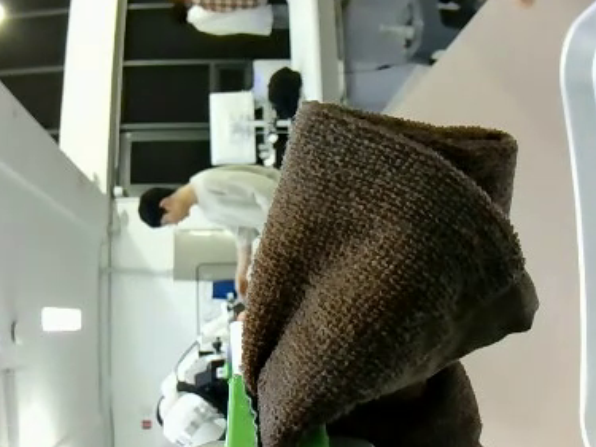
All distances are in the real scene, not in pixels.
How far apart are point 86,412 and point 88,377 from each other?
34.2 centimetres

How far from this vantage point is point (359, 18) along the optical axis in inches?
126.72

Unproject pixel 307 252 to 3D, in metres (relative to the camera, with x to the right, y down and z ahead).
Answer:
(0.002, 0.006, 0.124)

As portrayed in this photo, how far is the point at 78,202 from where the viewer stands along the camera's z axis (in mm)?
5033

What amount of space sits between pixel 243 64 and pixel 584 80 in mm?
6102

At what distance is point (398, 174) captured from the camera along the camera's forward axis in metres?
0.117

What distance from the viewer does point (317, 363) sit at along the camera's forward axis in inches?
4.56

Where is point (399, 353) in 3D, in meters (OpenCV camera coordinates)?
(0.021, 0.027, 0.118)

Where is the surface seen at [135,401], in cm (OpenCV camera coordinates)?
(-163.3, 181.4, 556.0)

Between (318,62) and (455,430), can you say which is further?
(318,62)

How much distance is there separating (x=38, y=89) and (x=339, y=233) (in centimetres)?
614.7

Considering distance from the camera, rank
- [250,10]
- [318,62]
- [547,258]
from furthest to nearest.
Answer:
[250,10] > [318,62] > [547,258]

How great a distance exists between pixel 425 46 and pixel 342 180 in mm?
2321

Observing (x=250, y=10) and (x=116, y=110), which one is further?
(x=116, y=110)

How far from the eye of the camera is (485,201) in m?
0.117

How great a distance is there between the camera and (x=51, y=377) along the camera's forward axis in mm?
3994

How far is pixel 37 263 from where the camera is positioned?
12.859 ft

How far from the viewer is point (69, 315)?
4551mm

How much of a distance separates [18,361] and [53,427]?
0.768 meters

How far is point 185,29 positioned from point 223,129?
59.38 inches

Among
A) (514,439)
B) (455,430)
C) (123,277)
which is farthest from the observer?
(123,277)

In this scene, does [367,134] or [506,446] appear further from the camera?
[506,446]

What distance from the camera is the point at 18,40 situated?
5.456m
